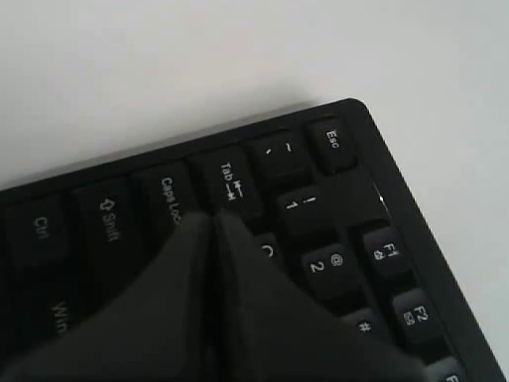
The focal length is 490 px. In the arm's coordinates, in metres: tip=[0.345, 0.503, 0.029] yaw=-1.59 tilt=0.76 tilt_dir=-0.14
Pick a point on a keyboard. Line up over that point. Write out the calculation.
Keyboard: at (324, 215)
Spot straight below the gripper: (192, 287)
Error right in the picture ~ 0.039 m
Error up in the picture ~ 0.021 m
Picture right, in the arm's axes = (cos(yaw), sin(yaw)) = (cos(-1.59), sin(-1.59)) = (-0.019, -1.000)
Picture up, in the arm's axes = (-sin(yaw), cos(yaw)) = (1.000, -0.019)
Move = error right * picture right + error up * picture up = 0.039 * (-0.019, -1.000) + 0.021 * (1.000, -0.019) = (0.020, -0.039) m
Target = tip + move = (0.345, 0.503) + (0.020, -0.039) = (0.365, 0.464) m
Distance to move = sqrt(0.020**2 + (-0.039)**2) = 0.044 m
Lined up already (within 0.02 m)? 0.044 >= 0.02, so no
